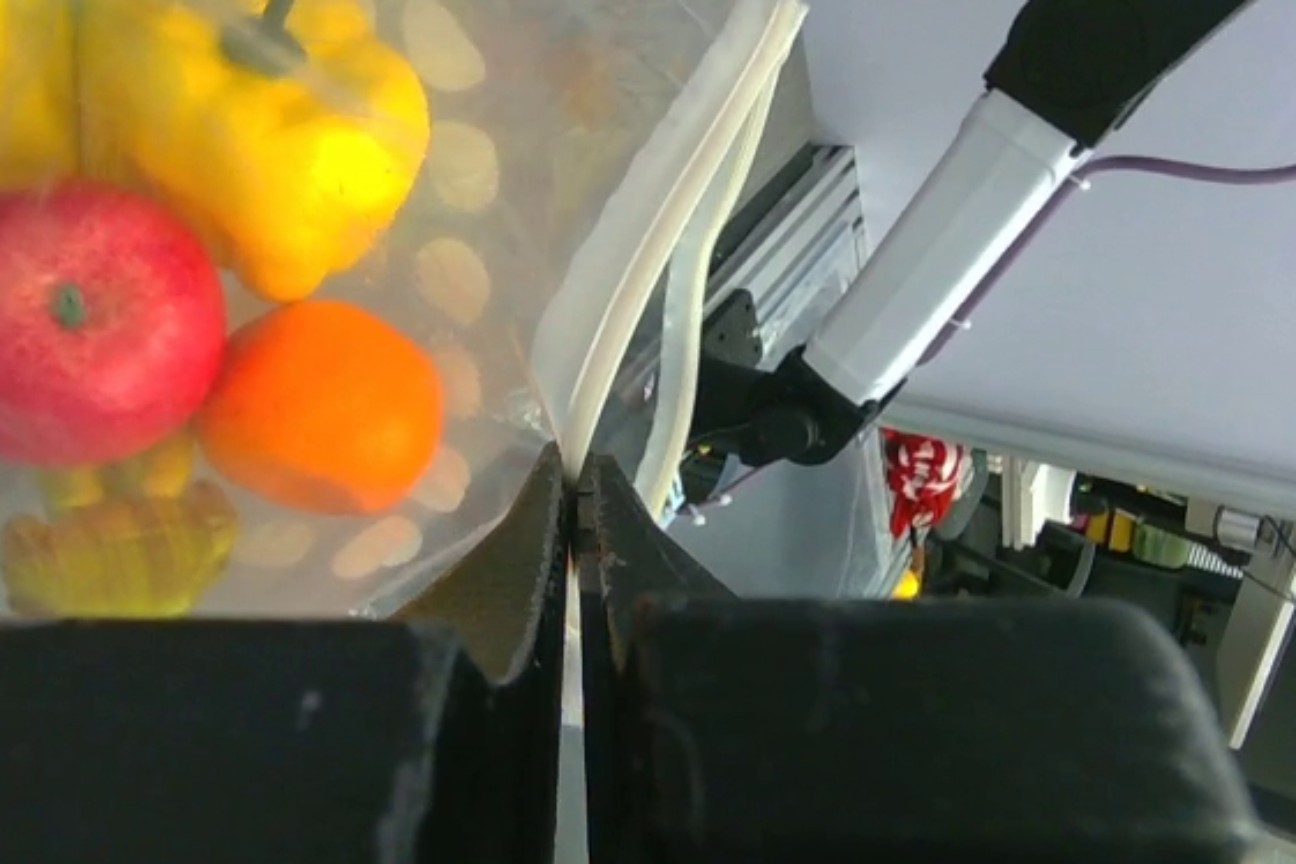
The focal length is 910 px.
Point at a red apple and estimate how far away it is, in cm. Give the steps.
Location: (51, 315)
Endpoints: (37, 190), (74, 462)
Size in the image = sqrt((74 - 37)^2 + (462 - 190)^2) = 275 px
Actual size: about 6.8 cm
Depth = focal length * actual size / size in the image = 910 * 6.8 / 275 = 22.5 cm
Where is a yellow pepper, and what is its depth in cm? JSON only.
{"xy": [246, 98], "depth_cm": 22.6}
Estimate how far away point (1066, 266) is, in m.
0.76
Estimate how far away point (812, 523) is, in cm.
88.7
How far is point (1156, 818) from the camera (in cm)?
3.0
